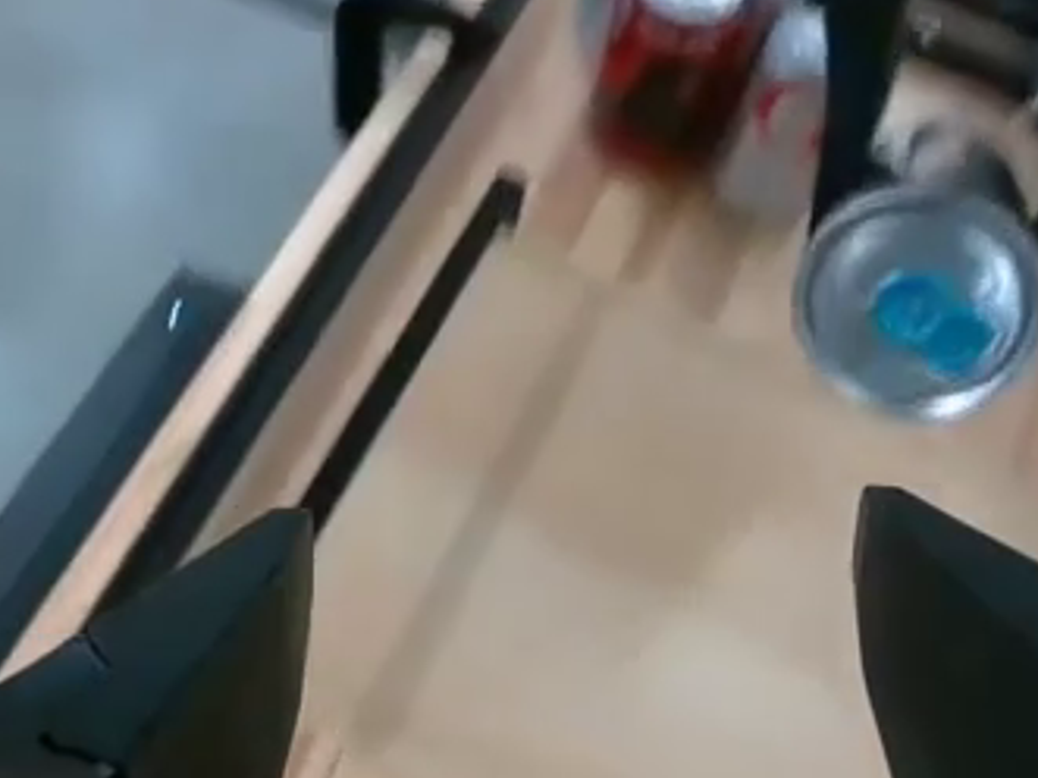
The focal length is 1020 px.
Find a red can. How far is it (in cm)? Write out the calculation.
Pixel: (694, 20)
Edges: (609, 30), (750, 81)
Apparent size = sqrt((750 - 609)^2 + (81 - 30)^2) = 150 px
Real size ≈ 7.7 cm
Distance from the camera = focal length * real size / apparent size = 1020 * 7.7 / 150 = 52.4 cm
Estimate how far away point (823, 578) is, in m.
0.345
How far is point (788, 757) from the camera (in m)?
0.320
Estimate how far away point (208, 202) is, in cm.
159.1
